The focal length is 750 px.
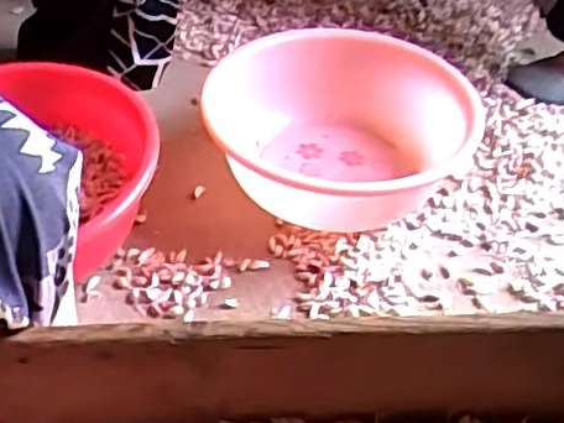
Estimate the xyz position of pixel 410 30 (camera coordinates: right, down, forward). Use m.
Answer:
(0.227, -0.321, 1.325)

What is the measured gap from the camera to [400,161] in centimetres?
109.3

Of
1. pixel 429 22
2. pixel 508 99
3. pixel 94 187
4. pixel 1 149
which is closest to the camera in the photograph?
pixel 1 149

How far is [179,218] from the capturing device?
1.01m

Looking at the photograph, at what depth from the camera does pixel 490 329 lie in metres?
0.34

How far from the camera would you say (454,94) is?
3.389 ft

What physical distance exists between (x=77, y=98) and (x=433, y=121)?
1.618ft

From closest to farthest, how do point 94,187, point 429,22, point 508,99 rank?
point 94,187
point 508,99
point 429,22

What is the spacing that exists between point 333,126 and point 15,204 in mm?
802

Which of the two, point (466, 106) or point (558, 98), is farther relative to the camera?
point (558, 98)

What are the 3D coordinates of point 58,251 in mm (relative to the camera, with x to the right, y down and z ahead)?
(-111, 20, 369)

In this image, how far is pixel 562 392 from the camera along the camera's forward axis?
0.37 meters

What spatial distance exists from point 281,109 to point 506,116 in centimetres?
35.2

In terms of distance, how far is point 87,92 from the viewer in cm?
100.5

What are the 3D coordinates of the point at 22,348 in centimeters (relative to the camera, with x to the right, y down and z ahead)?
(-11.7, 6.2, 33.7)

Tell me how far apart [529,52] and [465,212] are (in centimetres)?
44.8

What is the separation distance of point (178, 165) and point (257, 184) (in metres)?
0.17

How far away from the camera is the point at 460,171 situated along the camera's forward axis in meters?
1.07

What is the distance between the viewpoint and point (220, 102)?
3.456ft

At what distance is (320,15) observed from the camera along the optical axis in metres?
1.38

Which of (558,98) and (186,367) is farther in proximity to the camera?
(558,98)

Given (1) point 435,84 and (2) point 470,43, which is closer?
(1) point 435,84

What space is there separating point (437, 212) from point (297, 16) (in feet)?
1.79
